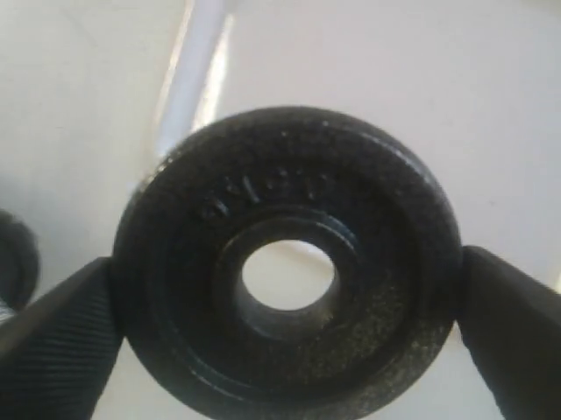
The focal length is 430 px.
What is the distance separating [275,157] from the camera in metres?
0.09

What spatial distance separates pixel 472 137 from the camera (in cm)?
25.6

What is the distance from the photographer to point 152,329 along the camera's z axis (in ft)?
0.32

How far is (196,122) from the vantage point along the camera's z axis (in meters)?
0.29

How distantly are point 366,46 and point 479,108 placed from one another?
7.6 cm

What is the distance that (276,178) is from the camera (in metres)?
0.09

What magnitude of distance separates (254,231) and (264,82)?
0.669 feet

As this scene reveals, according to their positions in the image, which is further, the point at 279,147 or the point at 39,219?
the point at 39,219

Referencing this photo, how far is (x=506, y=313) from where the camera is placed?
8.7 centimetres

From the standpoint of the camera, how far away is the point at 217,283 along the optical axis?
0.10 m

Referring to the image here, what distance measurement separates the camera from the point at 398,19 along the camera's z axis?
10.40 inches

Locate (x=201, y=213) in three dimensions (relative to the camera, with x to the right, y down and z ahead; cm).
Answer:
(-1.7, 0.5, 9.3)

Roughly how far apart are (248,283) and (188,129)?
11.2 centimetres

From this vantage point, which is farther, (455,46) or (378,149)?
(455,46)

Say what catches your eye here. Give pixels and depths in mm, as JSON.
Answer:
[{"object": "black plate", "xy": [285, 262], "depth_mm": 282}]

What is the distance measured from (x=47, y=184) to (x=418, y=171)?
0.30m

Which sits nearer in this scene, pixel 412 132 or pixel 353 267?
pixel 353 267

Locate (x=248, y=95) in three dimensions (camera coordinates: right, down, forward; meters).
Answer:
(-0.020, -0.063, 0.285)
